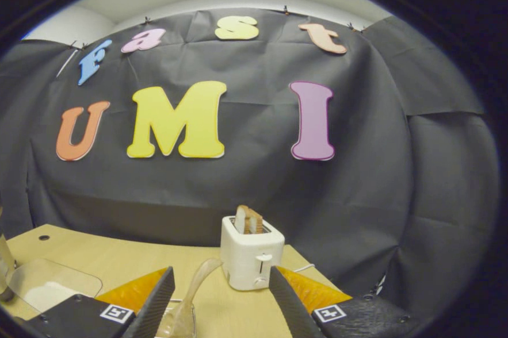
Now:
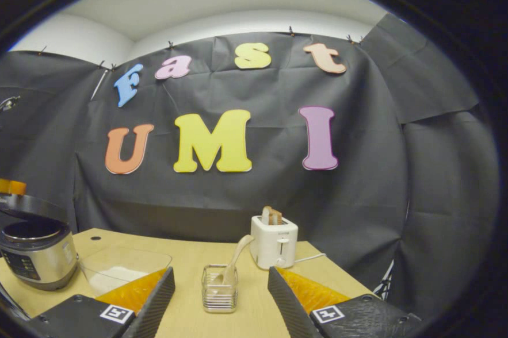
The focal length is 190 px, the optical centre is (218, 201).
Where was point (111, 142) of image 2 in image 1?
[64, 124]
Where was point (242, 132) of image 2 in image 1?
[214, 107]
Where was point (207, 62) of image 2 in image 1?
[183, 34]
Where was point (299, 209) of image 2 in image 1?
[283, 208]
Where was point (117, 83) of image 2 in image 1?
[82, 61]
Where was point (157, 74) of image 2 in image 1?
[124, 48]
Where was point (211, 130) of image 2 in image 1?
[175, 105]
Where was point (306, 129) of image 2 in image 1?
[297, 109]
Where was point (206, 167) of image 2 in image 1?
[166, 151]
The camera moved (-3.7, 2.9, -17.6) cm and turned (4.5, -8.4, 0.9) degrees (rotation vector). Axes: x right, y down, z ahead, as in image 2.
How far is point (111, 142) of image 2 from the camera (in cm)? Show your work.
In image 1: (64, 124)
Lens distortion: too large to triangulate
Depth by eye ≈ 93.9 cm
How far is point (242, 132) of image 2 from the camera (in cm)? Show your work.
In image 1: (214, 107)
Lens distortion: too large to triangulate
Depth by eye ≈ 76.1 cm
